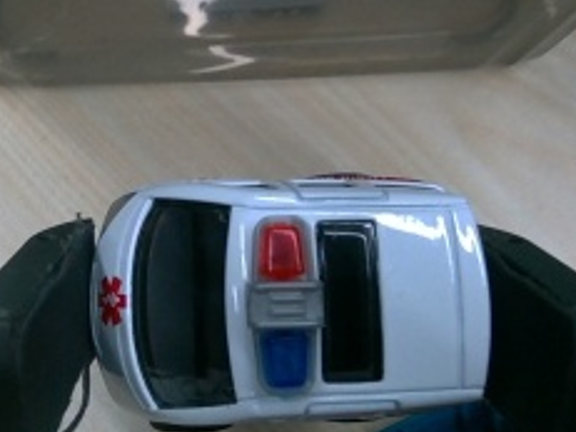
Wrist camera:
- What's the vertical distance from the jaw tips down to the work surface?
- 4.2 cm
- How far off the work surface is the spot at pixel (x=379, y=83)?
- 0.0 cm
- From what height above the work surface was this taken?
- 15.1 cm
